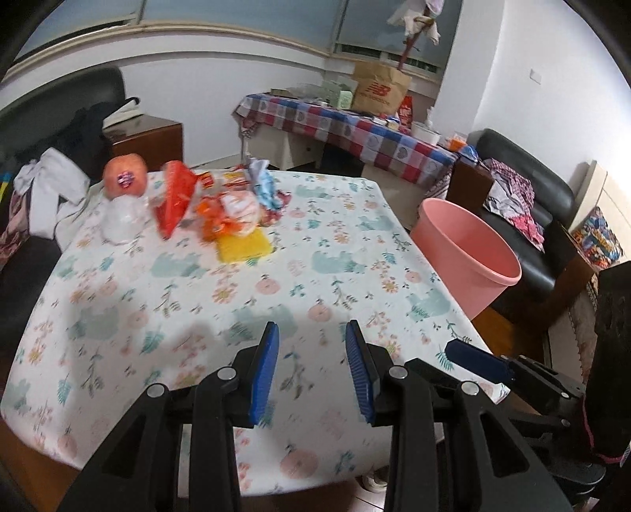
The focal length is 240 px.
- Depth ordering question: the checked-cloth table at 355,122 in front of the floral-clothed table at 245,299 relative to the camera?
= No.
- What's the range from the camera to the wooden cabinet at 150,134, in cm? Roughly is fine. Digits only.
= 38
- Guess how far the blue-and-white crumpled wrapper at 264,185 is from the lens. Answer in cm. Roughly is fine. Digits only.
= 28
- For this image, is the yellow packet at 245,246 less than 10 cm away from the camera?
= No.
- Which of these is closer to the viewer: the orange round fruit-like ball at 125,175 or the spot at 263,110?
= orange round fruit-like ball at 125,175
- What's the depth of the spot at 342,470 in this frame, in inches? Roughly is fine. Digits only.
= 5
